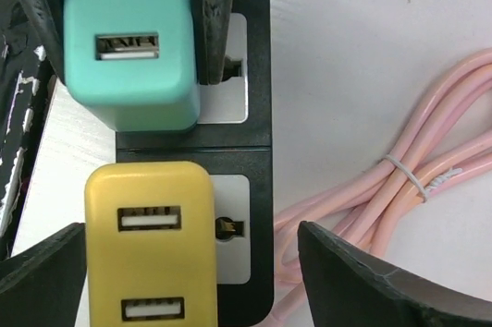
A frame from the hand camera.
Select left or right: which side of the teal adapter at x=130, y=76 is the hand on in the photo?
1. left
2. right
2
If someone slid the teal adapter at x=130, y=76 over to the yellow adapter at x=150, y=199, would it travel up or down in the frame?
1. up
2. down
2
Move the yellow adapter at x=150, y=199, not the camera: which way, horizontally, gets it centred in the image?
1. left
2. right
2
